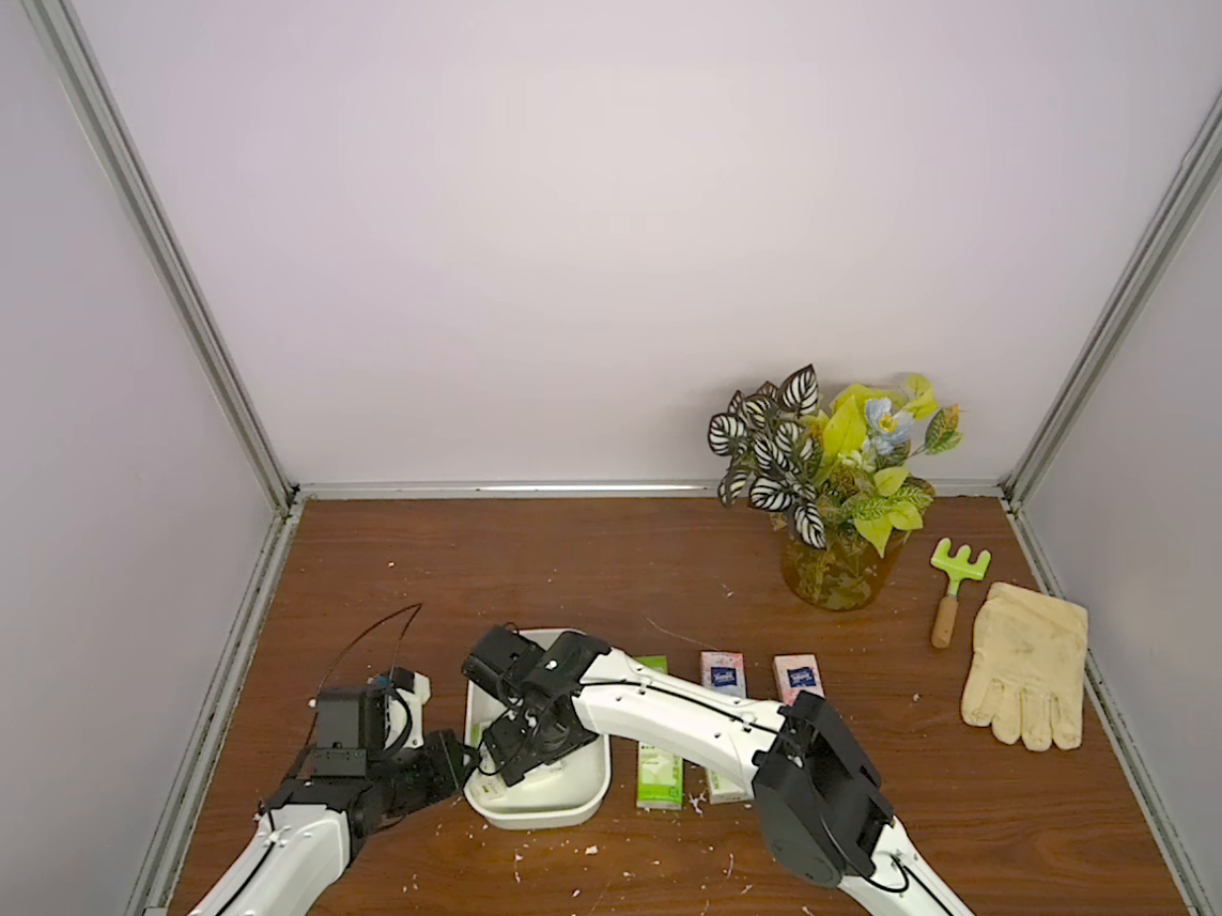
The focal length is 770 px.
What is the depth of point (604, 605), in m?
1.103
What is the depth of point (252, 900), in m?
0.501
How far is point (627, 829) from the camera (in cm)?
89.3
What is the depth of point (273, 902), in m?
0.507
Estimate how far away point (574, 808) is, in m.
0.846
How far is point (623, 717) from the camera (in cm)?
65.3
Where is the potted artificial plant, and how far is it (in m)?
(841, 485), 0.930 m
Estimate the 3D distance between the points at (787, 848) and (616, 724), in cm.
16.8
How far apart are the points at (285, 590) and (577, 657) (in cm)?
61.8
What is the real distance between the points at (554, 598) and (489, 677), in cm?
36.4
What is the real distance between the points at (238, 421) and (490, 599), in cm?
45.1
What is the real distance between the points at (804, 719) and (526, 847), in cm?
42.9
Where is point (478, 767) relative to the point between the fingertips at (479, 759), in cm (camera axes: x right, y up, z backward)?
0.2, -0.4, 2.3
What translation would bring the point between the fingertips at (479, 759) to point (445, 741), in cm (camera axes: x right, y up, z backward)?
-1.9, 4.3, 9.5
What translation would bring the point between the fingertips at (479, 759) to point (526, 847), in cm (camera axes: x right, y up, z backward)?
5.4, -9.8, 0.6
